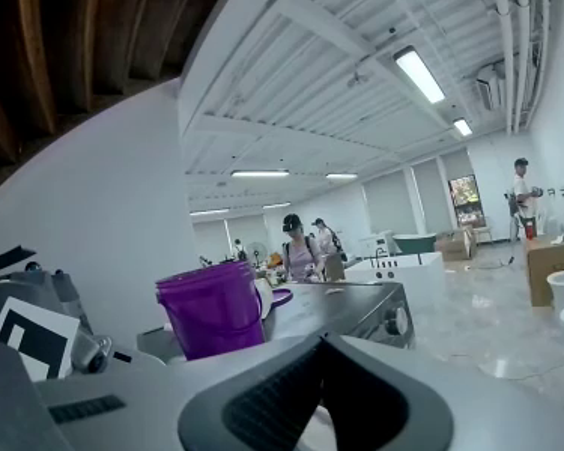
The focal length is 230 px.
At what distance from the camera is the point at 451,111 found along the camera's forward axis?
2933 millimetres

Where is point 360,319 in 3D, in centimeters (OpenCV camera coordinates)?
(14.6, 18.3, 40.0)

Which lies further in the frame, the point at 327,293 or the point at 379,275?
the point at 379,275

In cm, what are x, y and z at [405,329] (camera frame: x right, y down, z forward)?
(28.1, 25.0, 45.2)

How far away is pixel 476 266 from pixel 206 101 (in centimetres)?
458.0

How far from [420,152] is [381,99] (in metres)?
2.074

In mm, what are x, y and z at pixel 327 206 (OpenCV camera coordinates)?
(954, -406, 4767)

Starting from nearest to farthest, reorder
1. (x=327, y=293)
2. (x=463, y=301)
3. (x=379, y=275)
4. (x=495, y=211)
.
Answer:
(x=327, y=293) < (x=463, y=301) < (x=379, y=275) < (x=495, y=211)

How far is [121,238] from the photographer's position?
4.563ft

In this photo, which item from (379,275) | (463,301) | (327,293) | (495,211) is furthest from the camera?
(495,211)

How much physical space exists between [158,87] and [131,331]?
1779 millimetres

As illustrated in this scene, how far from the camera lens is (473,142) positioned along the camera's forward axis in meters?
3.447

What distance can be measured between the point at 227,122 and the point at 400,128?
287.6 centimetres

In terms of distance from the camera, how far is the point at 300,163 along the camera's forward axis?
417.3cm

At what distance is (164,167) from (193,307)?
162.2 centimetres

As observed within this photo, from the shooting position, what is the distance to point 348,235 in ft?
15.022

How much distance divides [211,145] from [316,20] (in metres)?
2.383

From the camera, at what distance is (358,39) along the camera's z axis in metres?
1.500

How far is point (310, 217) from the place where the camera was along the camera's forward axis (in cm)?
485.9

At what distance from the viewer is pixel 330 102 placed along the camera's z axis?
2646mm

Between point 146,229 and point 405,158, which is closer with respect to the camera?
point 146,229

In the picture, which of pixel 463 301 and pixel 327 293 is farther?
pixel 463 301

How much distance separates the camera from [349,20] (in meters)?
1.395
